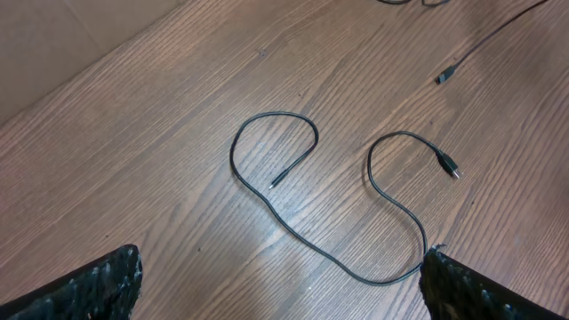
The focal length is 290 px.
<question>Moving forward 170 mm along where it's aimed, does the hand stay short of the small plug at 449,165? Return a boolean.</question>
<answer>true</answer>
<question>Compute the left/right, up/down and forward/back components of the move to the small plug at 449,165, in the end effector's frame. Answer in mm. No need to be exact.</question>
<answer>251 right, 129 down and 322 forward</answer>
